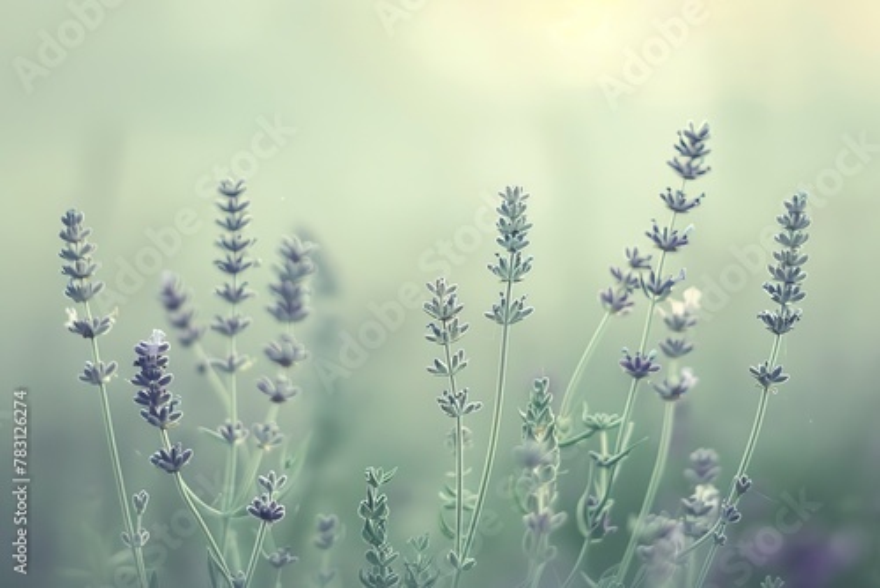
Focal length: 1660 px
[request] Has the thin branching stem located at column 650, row 486 got more than 40 cm of space between it and the camera?
[reply] yes
[request] What's the spatial distance between the slender green stem located at column 634, row 381 and the thin branching stem located at column 650, row 486, in cm?
[reply] approximately 5.1 cm
[request] Next: the spot at pixel column 20, row 229 or the slender green stem located at column 634, row 381, which is closer to the camera?
[reply] the slender green stem located at column 634, row 381
[request] When you look at this photo, can you tell me which of the two, the spot at pixel column 143, row 437 or the sprig of lavender located at column 233, row 321, is positioned farther away from the camera that took it?
[reply] the spot at pixel column 143, row 437
[request] What distance is the spot at pixel column 150, row 183 from the camera at, in cm?
[reply] approximately 98.5 cm
[request] What's the distance to the spot at pixel column 20, row 180 from the camera position, in cm?
[reply] approximately 95.8 cm
